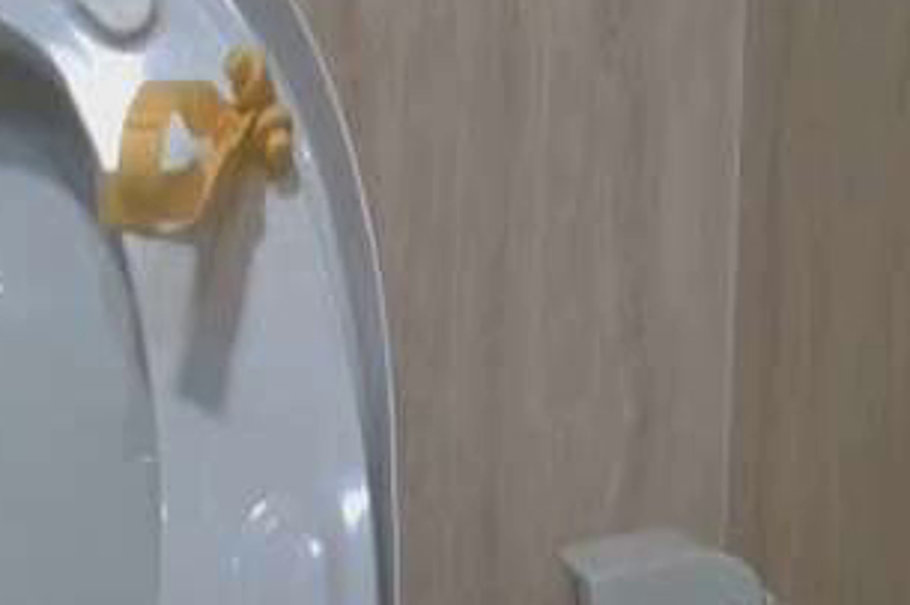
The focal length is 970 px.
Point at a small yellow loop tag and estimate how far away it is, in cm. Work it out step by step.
Pixel: (153, 198)
Endpoints: (104, 181), (282, 105)
Size in pixels = √((282 - 104)² + (181 - 105)²) = 194 px
True size ≈ 7.0 cm
Depth = focal length × true size / size in pixels = 970 × 7.0 / 194 = 35.0 cm
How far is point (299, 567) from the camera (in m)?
0.351
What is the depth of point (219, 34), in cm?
40.8
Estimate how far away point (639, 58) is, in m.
0.724
